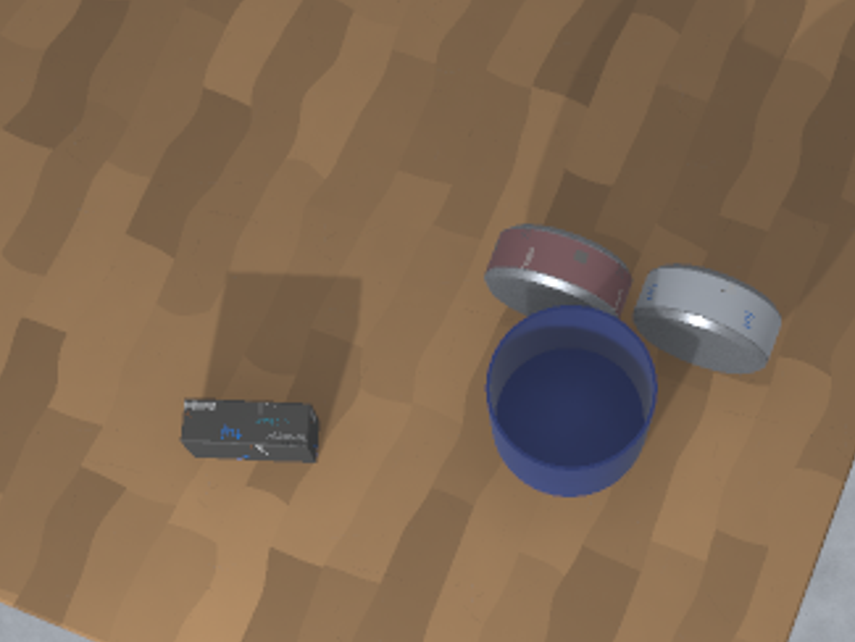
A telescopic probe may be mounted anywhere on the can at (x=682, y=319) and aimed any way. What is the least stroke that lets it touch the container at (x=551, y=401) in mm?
14

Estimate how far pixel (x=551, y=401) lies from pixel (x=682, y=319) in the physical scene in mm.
111

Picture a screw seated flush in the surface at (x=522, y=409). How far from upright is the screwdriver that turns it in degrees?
0

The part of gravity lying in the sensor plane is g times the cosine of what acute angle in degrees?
72

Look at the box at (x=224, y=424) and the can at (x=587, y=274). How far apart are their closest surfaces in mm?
127

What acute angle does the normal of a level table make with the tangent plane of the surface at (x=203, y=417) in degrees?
90

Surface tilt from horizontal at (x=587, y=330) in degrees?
89

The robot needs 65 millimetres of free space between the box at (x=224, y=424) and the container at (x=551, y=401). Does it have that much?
Yes

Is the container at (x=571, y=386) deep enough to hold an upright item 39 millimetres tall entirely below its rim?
Yes

